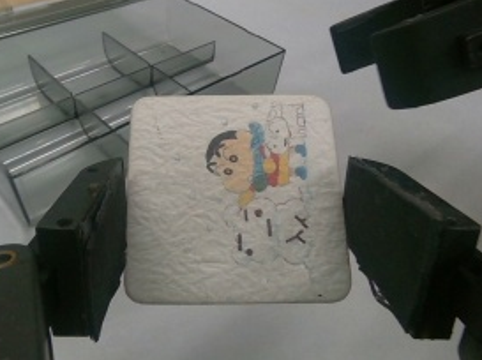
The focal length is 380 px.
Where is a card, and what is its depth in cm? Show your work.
Location: (235, 237)
Edges: (128, 199), (341, 199)
Size in the image = 341 - 128 = 213 px
Physical size ≈ 5.1 cm
Distance = focal length * physical size / size in the image = 380 * 5.1 / 213 = 9.1 cm
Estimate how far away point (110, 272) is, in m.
0.079
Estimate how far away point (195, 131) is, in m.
0.096
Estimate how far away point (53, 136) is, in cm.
22.4
